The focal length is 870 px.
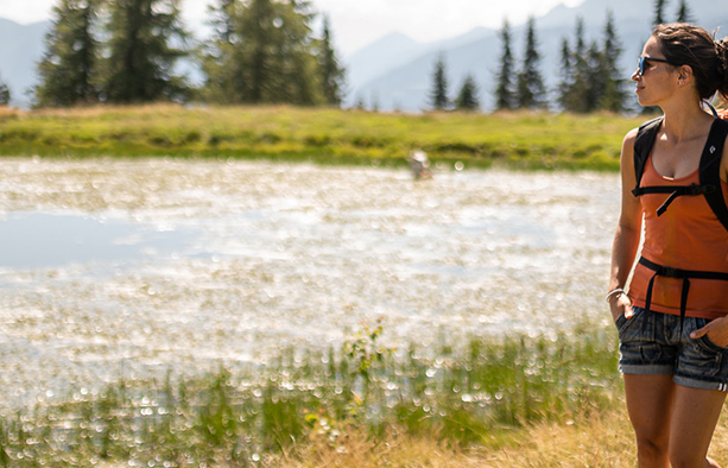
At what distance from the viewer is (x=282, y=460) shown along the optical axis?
23.8 feet

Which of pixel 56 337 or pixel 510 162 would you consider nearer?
pixel 56 337

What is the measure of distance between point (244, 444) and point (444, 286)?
715 centimetres

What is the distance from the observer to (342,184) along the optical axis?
3052 cm

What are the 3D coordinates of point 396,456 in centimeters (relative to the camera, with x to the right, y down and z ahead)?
(26, 178, 699)

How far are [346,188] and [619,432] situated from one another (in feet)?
76.0

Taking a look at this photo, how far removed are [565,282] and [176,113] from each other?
41.7m

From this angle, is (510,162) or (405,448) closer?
(405,448)

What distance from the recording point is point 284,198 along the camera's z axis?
26.3 m

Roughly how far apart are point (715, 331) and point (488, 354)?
22.7 feet

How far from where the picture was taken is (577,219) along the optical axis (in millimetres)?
22506

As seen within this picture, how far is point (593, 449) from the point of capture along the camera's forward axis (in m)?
6.20

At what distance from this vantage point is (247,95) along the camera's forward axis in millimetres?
79258

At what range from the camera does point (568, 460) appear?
607cm

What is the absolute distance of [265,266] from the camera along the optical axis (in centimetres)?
1643

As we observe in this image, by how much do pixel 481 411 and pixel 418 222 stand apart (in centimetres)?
1325

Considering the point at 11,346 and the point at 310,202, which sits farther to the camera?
the point at 310,202

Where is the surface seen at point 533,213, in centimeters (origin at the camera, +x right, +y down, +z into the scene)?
(468, -57, 2371)

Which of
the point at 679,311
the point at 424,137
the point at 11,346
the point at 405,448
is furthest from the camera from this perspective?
the point at 424,137

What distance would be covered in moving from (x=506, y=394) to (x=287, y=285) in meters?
6.44

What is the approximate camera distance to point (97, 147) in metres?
42.7

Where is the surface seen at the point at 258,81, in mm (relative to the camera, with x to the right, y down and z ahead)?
(-9380, -13693, 78753)

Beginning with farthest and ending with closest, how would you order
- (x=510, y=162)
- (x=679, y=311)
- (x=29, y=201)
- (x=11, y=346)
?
(x=510, y=162) > (x=29, y=201) > (x=11, y=346) > (x=679, y=311)
